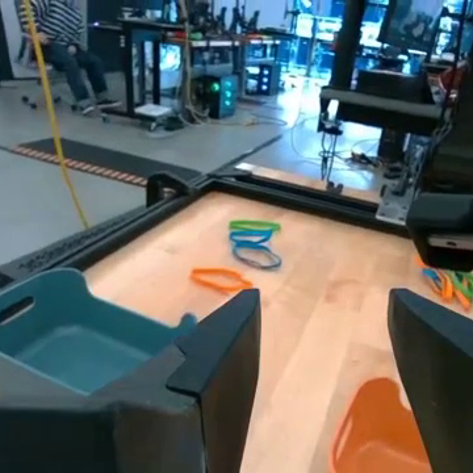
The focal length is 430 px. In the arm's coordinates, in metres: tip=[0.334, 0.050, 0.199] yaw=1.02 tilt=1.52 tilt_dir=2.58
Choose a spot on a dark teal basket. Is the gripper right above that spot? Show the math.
Dark teal basket: at (59, 343)
Where the gripper would land: below the picture
Gap right in the picture ≈ -0.182 m
Gap up in the picture ≈ 0.206 m
Picture right, in the arm's axes = (cos(yaw), sin(yaw)) = (cos(1.02), sin(1.02)) = (0.523, 0.852)
Picture up, in the arm's axes = (-sin(yaw), cos(yaw)) = (-0.852, 0.523)
Move = gap right · picture right + gap up · picture up = -0.182 · (0.523, 0.852) + 0.206 · (-0.852, 0.523) = (-0.271, -0.047) m
Target = tip + move = (0.334, 0.050) + (-0.271, -0.047) = (0.063, 0.003) m
Length of the move = √((-0.271)² + (-0.047)²) = 0.275 m
Lined up (within 0.02 m)? 0.275 ≥ 0.02, so no
